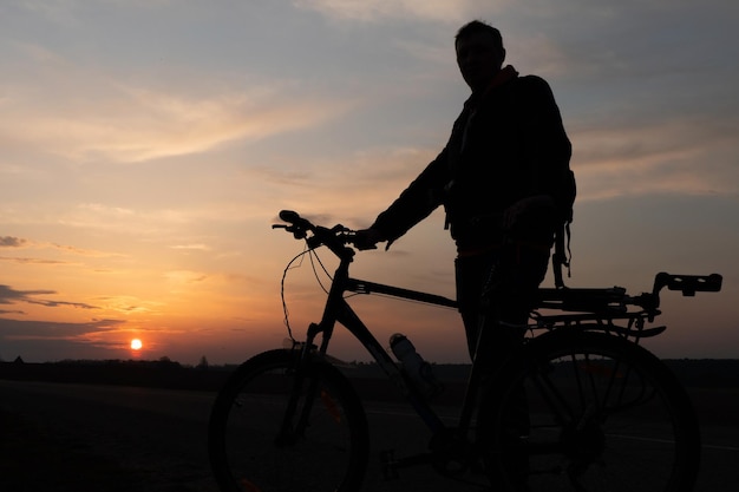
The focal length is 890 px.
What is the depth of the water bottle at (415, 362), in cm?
446.1
